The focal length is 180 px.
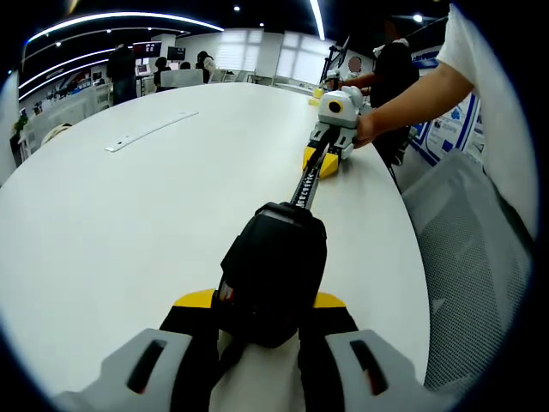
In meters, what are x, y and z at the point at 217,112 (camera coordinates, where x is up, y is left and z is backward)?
(0.294, 0.152, -0.479)

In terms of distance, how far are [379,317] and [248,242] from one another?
15.9 cm

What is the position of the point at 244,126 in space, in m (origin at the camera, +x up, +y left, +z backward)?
(0.202, 0.057, -0.406)

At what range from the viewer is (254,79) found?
4.60 meters

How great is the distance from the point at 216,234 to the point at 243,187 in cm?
8.2

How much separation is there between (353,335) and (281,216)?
6.4 cm

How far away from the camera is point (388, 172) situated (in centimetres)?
41.5

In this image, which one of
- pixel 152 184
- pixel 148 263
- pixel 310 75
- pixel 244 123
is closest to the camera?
pixel 148 263

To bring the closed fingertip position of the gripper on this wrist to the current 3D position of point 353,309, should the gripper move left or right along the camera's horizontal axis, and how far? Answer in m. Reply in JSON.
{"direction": "right", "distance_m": 0.075}

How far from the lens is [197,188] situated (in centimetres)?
21.2

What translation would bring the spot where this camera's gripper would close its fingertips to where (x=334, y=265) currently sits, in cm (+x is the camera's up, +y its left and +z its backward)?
(0.2, -6.4, -5.2)

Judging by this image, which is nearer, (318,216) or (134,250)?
(134,250)

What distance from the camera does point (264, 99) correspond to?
798mm

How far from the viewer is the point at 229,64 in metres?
4.48

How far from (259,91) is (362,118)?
0.97 metres

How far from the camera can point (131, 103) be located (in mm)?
557

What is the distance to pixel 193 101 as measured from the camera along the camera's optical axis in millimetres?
568

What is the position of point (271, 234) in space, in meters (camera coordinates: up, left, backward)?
(-0.010, -0.002, -0.073)

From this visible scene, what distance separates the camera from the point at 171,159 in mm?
250

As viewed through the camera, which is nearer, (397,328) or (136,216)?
(397,328)

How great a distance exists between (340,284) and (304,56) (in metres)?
6.26

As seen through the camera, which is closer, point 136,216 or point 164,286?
point 164,286

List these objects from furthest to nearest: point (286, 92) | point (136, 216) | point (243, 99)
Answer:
point (286, 92) > point (243, 99) > point (136, 216)

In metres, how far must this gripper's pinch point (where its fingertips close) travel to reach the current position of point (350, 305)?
0.08

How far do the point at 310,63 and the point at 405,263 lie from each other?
6.11 metres

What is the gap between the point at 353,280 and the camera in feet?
0.52

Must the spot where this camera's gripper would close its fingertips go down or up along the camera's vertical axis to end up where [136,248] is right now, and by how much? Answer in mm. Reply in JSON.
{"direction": "up", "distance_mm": 22}
